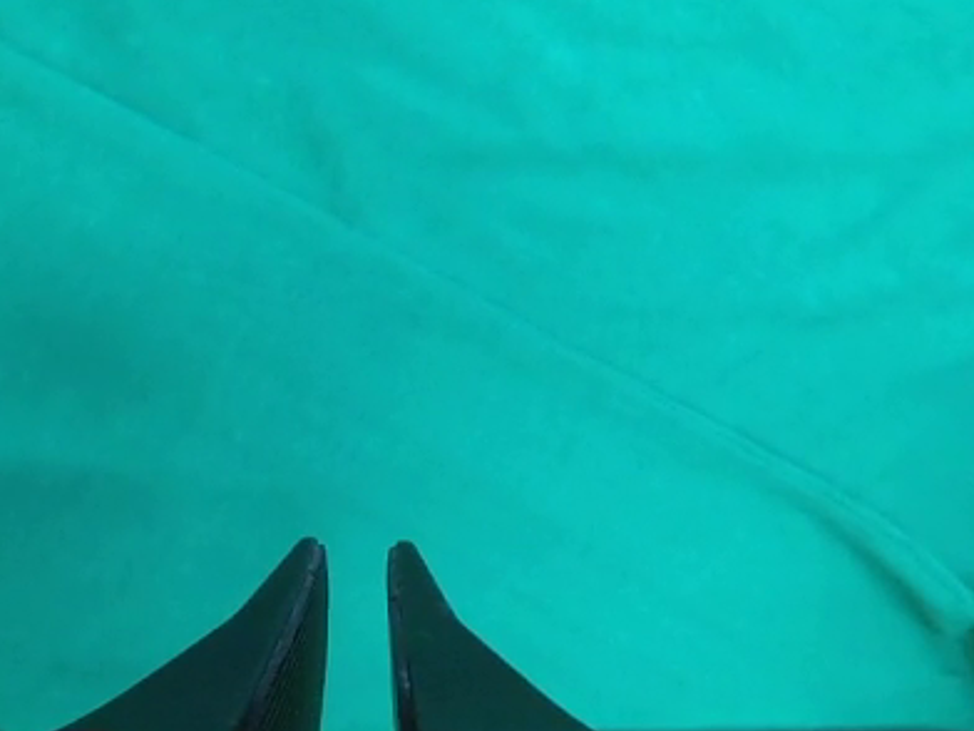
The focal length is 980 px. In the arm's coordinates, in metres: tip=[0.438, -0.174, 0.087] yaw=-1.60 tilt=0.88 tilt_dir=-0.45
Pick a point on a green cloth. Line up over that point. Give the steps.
Green cloth: at (662, 229)
Spot straight below the gripper: (225, 504)
Offset right in the image ≈ 0.115 m
Offset up in the image ≈ 0.063 m
Image right, in the arm's axes = (cos(yaw), sin(yaw)) = (cos(-1.60), sin(-1.60)) = (-0.029, -1.000)
Image up, in the arm's axes = (-sin(yaw), cos(yaw)) = (1.000, -0.029)
Move = offset right × image right + offset up × image up = 0.115 × (-0.029, -1.000) + 0.063 × (1.000, -0.029) = (0.060, -0.117) m
New position = tip + move = (0.438, -0.174) + (0.060, -0.117) = (0.498, -0.291) m
Distance to move = √(0.060² + (-0.117)²) = 0.131 m
Lined up before moving (within 0.02 m)? 0.131 ≥ 0.02, so no
